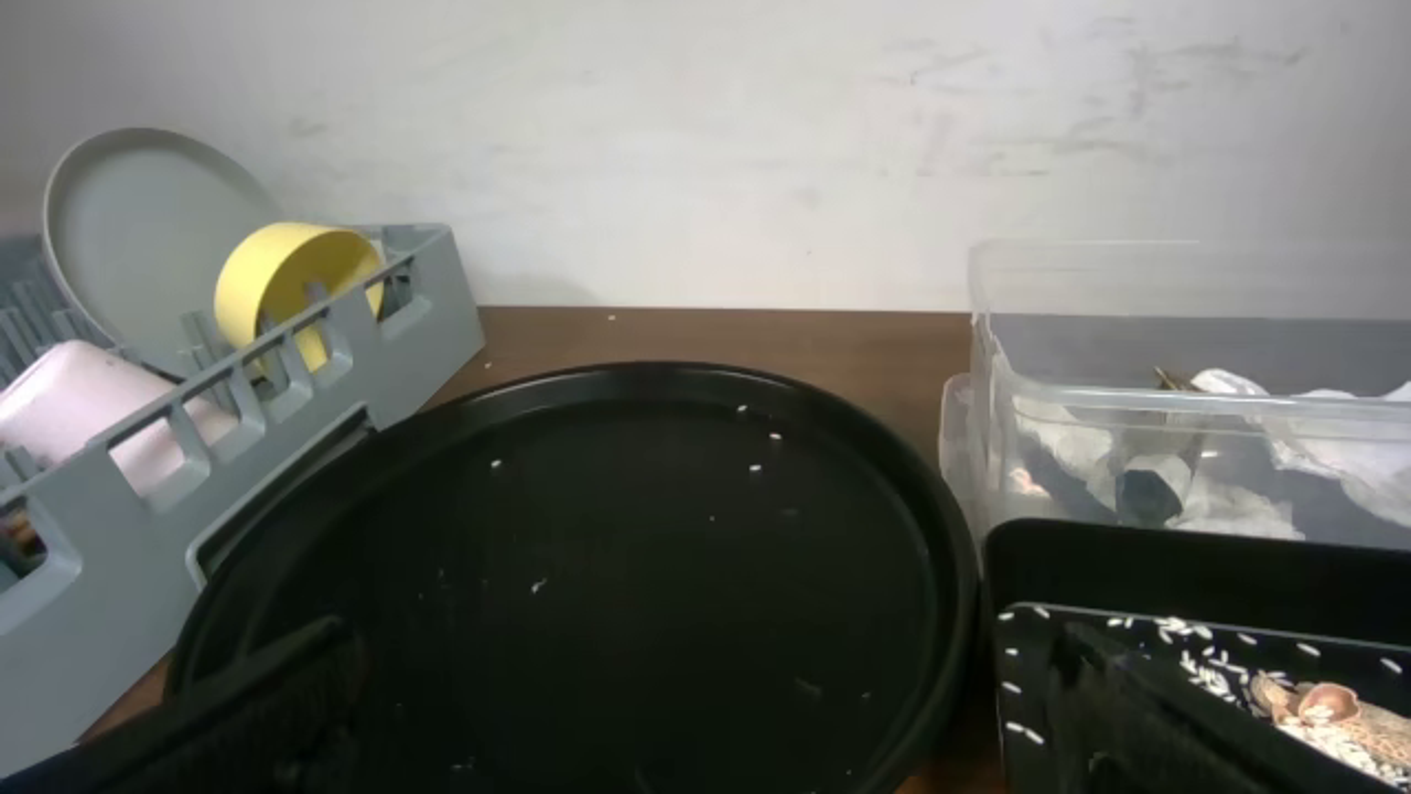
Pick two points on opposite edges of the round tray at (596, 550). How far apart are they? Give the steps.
Real size ≈ 35.7 cm
Opposite edges: (212, 577), (971, 577)
Size in the image = 971 - 212 = 759 px
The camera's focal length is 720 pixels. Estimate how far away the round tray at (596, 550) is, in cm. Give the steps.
Distance = focal length · real size / size in the image = 720 · 35.7 / 759 = 33.9 cm
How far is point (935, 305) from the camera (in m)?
0.60
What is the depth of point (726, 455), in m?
0.43
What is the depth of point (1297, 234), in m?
0.51
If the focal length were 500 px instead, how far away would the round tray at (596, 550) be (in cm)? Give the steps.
Distance = focal length · real size / size in the image = 500 · 35.7 / 759 = 23.5 cm
